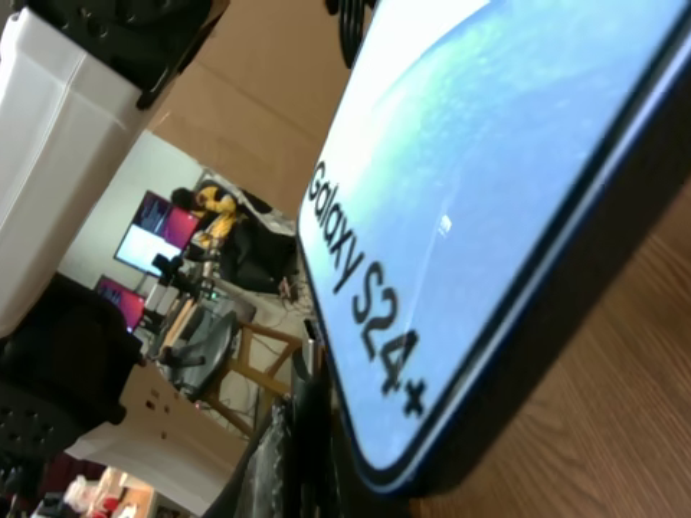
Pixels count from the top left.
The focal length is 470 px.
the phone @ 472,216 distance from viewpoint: 0.05 metres
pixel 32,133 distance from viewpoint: 0.19 metres
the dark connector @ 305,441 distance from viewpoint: 0.08 metres
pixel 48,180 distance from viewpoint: 0.20 metres
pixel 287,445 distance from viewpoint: 0.07 metres
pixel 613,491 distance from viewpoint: 0.35 metres
